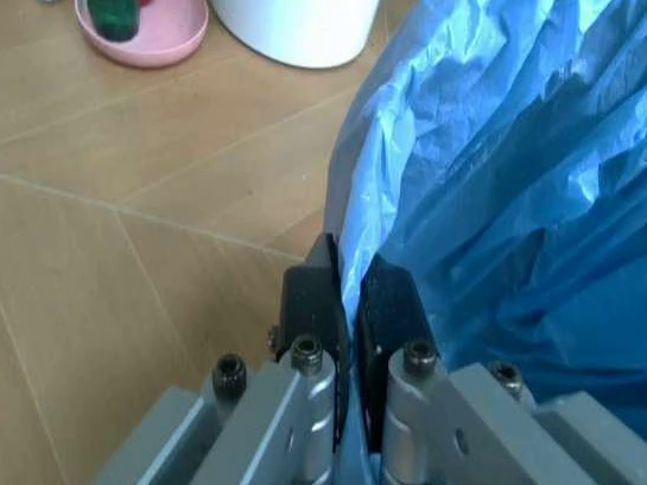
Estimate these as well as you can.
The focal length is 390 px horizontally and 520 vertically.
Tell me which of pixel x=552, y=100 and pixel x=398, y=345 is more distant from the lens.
pixel x=552, y=100
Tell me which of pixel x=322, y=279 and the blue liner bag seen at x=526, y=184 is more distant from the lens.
blue liner bag seen at x=526, y=184
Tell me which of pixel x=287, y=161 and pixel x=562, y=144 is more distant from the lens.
pixel x=287, y=161
